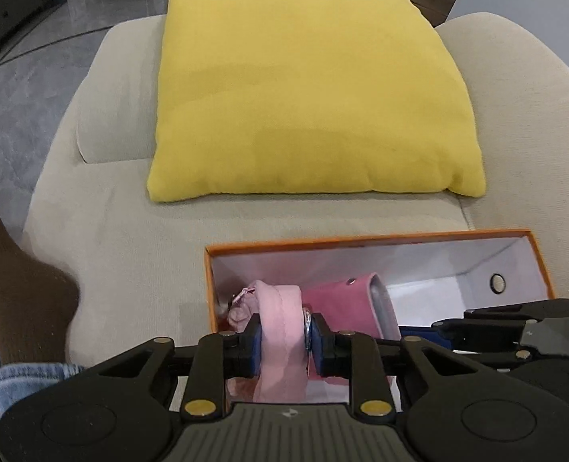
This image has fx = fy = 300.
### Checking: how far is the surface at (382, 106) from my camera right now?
Approx. 27.5 cm

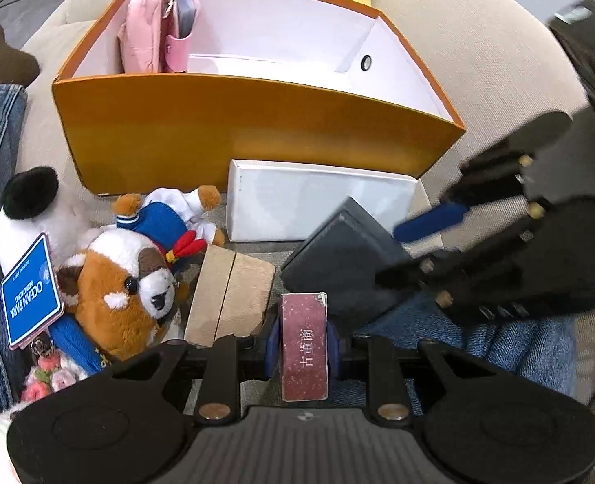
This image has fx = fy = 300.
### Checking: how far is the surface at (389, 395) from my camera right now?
Approx. 6.4 cm

